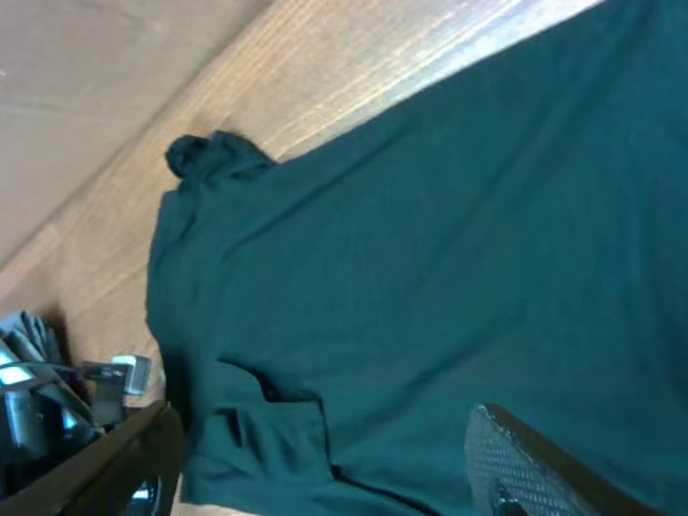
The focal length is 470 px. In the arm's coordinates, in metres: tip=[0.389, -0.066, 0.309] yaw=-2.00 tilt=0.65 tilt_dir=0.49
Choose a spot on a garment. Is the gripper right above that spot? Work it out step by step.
Garment: pixel (513, 252)
Going straight down, the gripper lands at: (534, 284)
Error right in the image ≈ -0.016 m
Error up in the image ≈ 0.025 m
Image right, in the arm's axes = (cos(yaw), sin(yaw)) = (cos(-2.00), sin(-2.00)) = (-0.416, -0.909)
Image up, in the arm's axes = (-sin(yaw), cos(yaw)) = (0.909, -0.416)
Move = error right × image right + error up × image up = -0.016 × (-0.416, -0.909) + 0.025 × (0.909, -0.416) = (0.029, 0.004) m
New position = tip + move = (0.389, -0.066) + (0.029, 0.004) = (0.418, -0.062) m
Length of the move = √(0.029² + 0.004²) = 0.029 m
Lined up (within 0.02 m)? 0.029 ≥ 0.02, so no
